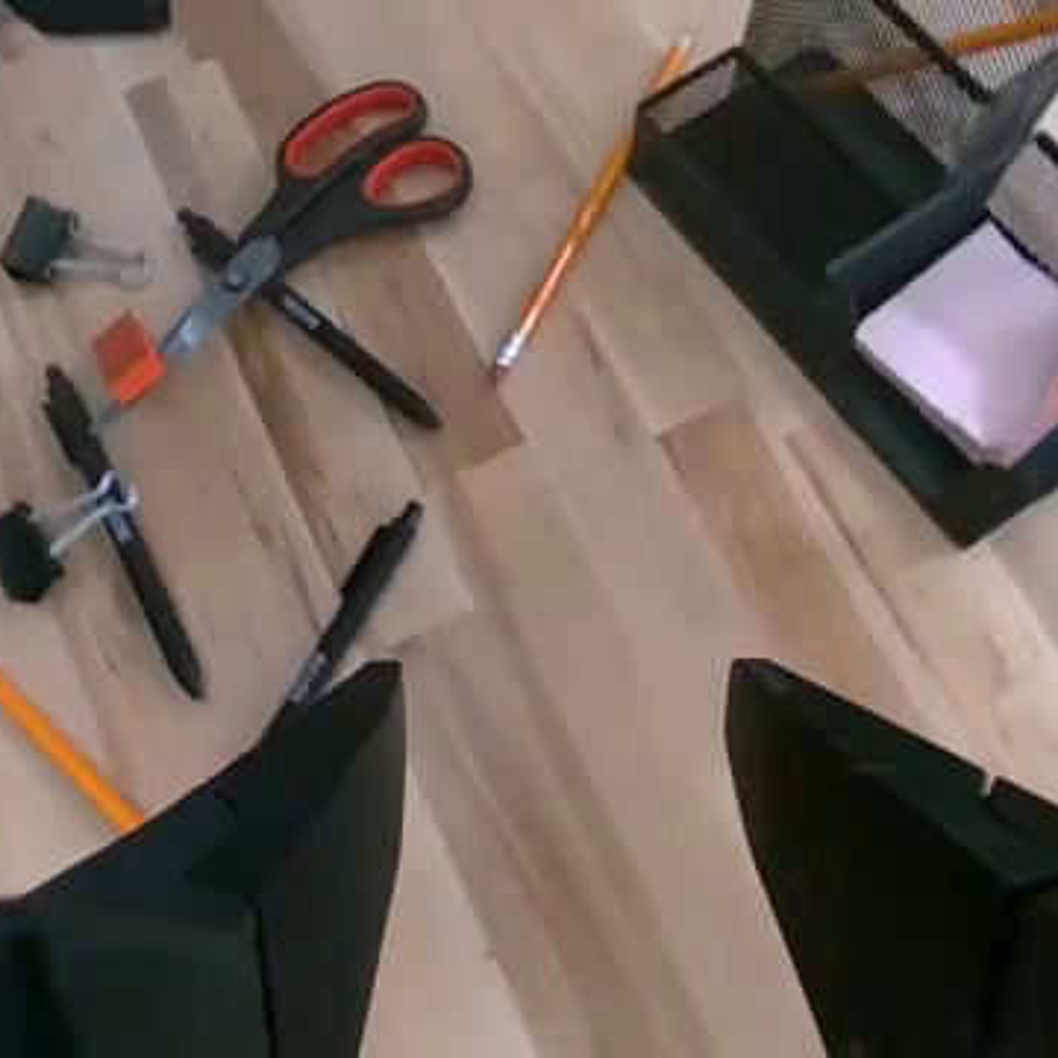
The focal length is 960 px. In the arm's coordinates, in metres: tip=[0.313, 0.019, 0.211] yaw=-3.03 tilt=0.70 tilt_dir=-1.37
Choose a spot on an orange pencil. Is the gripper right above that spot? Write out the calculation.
Orange pencil: pixel (4, 692)
Going straight down, the gripper lands at: (571, 809)
Gap right in the picture: about -0.195 m
Gap up in the picture: about 0.039 m
Picture right, in the arm's axes = (cos(yaw), sin(yaw)) = (cos(-3.03), sin(-3.03)) = (-0.994, -0.111)
Picture up, in the arm's axes = (-sin(yaw), cos(yaw)) = (0.111, -0.994)
Move = gap right * picture right + gap up * picture up = -0.195 * (-0.994, -0.111) + 0.039 * (0.111, -0.994) = (0.198, -0.017) m
Goal = tip + move = (0.313, 0.019) + (0.198, -0.017) = (0.511, 0.002) m
Length of the move = sqrt(0.198^2 + (-0.017)^2) = 0.199 m
Lined up (within 0.02 m)? 0.199 >= 0.02, so no
